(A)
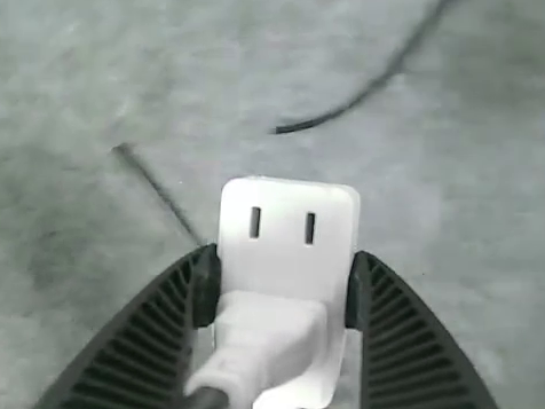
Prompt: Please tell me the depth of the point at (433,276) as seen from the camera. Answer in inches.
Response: About 10.7 inches.

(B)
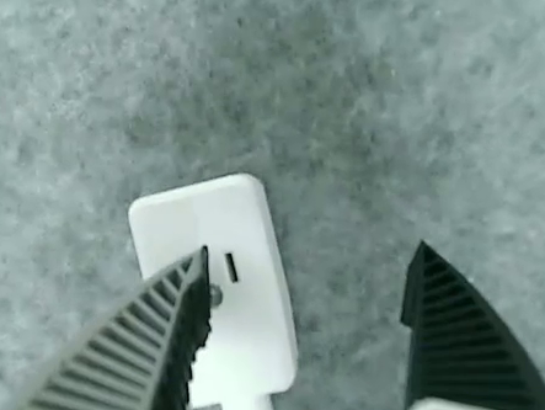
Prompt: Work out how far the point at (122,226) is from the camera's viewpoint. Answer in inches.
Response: About 6.1 inches.

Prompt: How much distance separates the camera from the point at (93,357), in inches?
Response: About 3.4 inches.

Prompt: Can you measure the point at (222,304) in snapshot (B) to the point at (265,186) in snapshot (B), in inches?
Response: About 1.3 inches.

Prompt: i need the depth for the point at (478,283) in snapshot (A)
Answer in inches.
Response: About 10.6 inches.

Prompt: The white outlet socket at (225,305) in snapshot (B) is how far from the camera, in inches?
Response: About 5.7 inches.

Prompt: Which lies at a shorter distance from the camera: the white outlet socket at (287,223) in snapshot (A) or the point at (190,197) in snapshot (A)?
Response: The white outlet socket at (287,223) in snapshot (A).

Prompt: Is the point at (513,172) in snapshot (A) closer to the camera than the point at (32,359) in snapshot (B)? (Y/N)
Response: N.

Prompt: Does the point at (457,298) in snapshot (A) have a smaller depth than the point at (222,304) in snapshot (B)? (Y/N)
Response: N.

